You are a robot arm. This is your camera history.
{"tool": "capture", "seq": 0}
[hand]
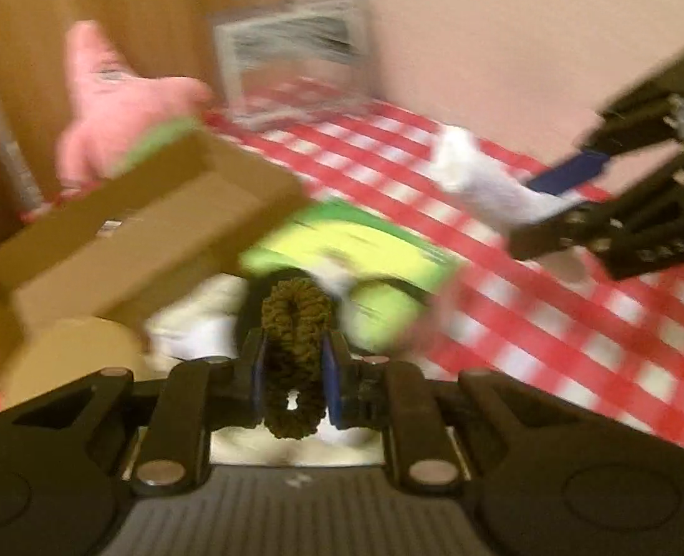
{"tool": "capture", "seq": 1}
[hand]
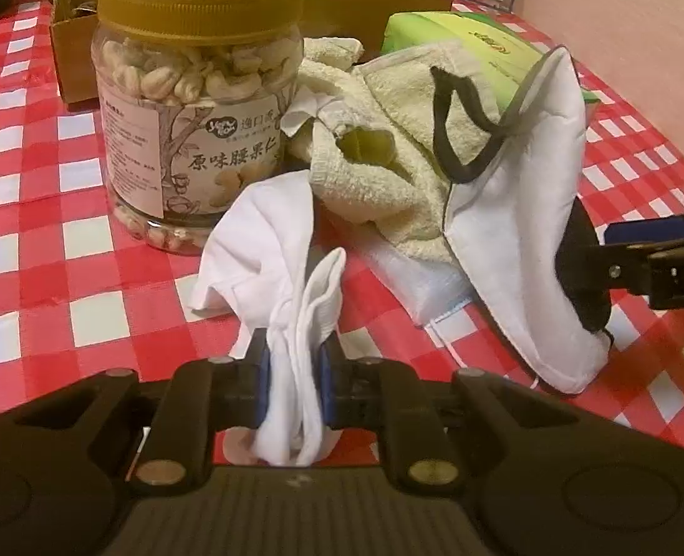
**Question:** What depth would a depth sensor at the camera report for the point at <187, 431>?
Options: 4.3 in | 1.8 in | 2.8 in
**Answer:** 2.8 in

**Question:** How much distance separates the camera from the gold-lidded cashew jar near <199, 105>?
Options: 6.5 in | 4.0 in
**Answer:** 6.5 in

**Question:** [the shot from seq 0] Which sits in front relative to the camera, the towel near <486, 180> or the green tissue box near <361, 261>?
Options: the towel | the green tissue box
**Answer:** the towel

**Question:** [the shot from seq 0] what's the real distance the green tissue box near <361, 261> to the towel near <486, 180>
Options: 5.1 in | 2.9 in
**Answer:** 5.1 in

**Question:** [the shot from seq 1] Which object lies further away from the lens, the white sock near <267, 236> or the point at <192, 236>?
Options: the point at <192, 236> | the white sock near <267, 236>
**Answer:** the point at <192, 236>

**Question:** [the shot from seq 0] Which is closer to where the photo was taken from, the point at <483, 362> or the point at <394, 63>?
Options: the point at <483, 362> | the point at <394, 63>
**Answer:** the point at <483, 362>

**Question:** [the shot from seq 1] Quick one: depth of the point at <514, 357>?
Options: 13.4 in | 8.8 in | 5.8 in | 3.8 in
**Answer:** 8.8 in

